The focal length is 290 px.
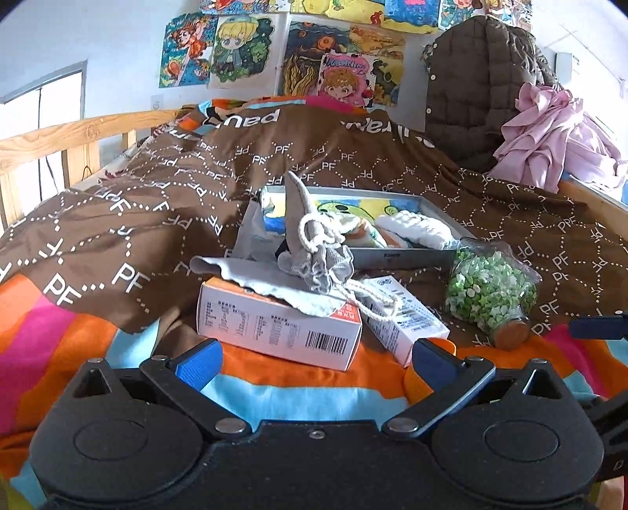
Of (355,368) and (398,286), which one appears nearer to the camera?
(355,368)

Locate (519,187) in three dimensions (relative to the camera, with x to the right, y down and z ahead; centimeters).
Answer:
(45.3, -18.8, 52.8)

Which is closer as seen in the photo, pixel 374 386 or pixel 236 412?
pixel 236 412

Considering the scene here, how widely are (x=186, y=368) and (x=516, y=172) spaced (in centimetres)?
76.7

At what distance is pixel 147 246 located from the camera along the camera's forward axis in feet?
0.90

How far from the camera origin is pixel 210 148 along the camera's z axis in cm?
65.4

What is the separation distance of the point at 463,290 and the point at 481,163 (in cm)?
66.7

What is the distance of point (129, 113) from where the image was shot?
58.0 cm

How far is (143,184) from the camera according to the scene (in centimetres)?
37.3

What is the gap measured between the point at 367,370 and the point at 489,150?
0.85m

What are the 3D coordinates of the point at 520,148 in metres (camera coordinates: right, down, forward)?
(0.510, -0.308, 0.561)

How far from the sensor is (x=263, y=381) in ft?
0.65

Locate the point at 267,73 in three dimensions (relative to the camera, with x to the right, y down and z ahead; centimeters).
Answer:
(-21.4, -84.1, 103.8)

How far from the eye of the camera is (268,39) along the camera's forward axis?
3.126 ft

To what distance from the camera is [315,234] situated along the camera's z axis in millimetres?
242

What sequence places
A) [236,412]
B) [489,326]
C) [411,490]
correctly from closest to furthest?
[411,490]
[236,412]
[489,326]

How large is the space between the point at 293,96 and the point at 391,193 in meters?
0.52

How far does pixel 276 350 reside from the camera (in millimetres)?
225

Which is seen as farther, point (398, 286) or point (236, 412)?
point (398, 286)

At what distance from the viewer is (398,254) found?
387 millimetres

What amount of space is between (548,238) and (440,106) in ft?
2.28

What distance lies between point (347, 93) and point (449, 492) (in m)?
1.34

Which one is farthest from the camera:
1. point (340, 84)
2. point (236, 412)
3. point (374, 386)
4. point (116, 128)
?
point (340, 84)
